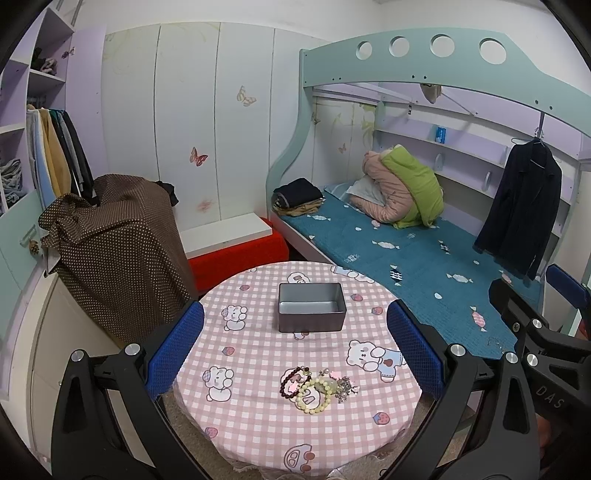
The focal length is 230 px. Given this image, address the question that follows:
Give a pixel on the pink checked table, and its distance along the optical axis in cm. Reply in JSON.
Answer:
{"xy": [258, 424], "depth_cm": 28.7}

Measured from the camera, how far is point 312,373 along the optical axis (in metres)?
0.386

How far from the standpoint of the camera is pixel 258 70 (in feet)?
3.966

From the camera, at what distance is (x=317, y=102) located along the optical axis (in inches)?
60.79

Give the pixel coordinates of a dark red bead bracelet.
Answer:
(290, 382)

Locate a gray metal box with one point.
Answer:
(312, 312)

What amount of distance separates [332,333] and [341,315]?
0.057 m

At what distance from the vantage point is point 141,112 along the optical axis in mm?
963

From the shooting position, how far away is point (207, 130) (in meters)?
1.257

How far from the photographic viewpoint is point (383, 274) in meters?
1.062

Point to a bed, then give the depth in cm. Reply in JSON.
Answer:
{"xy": [424, 266], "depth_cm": 111.0}

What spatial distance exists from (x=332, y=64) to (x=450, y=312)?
4.906 ft

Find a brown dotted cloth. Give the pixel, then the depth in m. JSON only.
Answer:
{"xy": [118, 258], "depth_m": 0.620}

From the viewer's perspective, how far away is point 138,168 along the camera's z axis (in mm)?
1117

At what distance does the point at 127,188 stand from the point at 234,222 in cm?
80.2

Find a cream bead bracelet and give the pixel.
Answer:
[314, 400]

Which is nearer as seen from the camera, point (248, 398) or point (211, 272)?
point (248, 398)

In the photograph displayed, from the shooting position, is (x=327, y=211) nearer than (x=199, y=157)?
No

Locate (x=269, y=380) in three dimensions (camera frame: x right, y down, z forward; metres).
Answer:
(-0.051, 0.271, 0.369)

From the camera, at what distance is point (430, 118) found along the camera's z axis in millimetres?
1474

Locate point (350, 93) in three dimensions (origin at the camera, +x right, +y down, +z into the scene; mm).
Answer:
(457, -1204, 1589)

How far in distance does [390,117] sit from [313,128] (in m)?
0.833

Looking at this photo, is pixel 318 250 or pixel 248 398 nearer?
pixel 248 398
